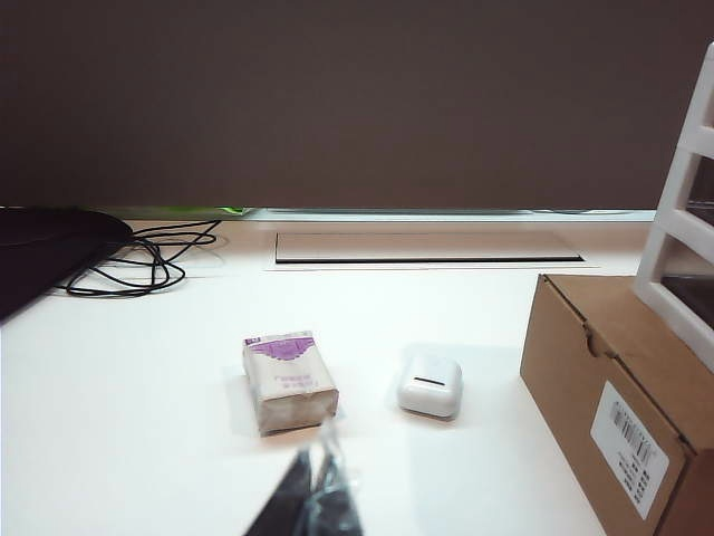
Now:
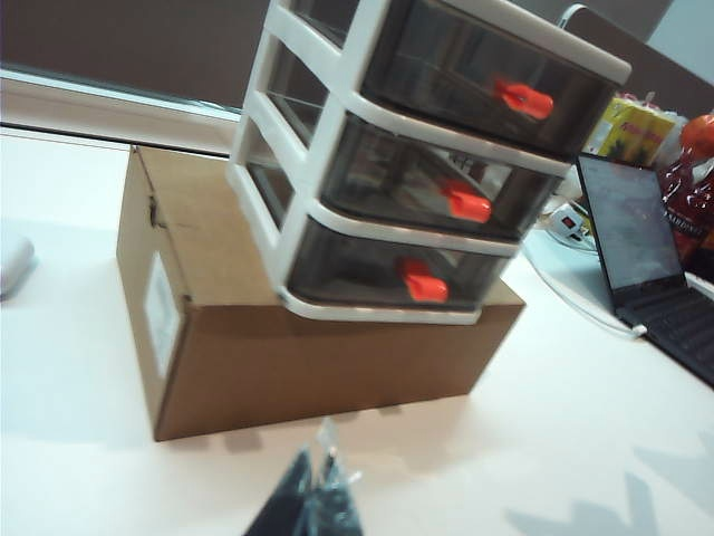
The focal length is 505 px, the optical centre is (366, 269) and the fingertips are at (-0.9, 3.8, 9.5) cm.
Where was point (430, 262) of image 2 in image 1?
out of view
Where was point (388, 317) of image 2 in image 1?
out of view
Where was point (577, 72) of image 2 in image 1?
out of view
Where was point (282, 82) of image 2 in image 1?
[707, 194]
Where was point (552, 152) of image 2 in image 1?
out of view
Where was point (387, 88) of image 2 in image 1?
out of view
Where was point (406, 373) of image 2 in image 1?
out of view
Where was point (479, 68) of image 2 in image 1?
out of view
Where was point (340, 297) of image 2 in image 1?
out of view
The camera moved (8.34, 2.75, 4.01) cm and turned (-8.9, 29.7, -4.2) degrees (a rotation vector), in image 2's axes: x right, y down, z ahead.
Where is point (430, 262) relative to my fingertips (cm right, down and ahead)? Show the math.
Match in image 1: out of view, so can't triangulate
Depth ≈ 27.8 cm
Right of the camera = (x - centre x) * depth / focal length = (430 - 366) * 27.8 / 505 = 3.5 cm
Down from the camera = (y - centre y) * depth / focal length = (262 - 269) * 27.8 / 505 = -0.4 cm
Offset = (right, down, depth) - fingertips = (3.5, -0.4, 27.8) - (-0.9, 3.8, 9.5) = (4.4, -4.2, 18.3) cm
Between the fingers? no
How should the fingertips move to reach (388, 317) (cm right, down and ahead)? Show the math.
Match in image 1: out of view, so can't triangulate
Depth ≈ 27.8 cm
Right of the camera = (x - centre x) * depth / focal length = (388 - 366) * 27.8 / 505 = 1.2 cm
Down from the camera = (y - centre y) * depth / focal length = (317 - 269) * 27.8 / 505 = 2.6 cm
Offset = (right, down, depth) - fingertips = (1.2, 2.6, 27.8) - (-0.9, 3.8, 9.5) = (2.1, -1.2, 18.3) cm
Between the fingers? no
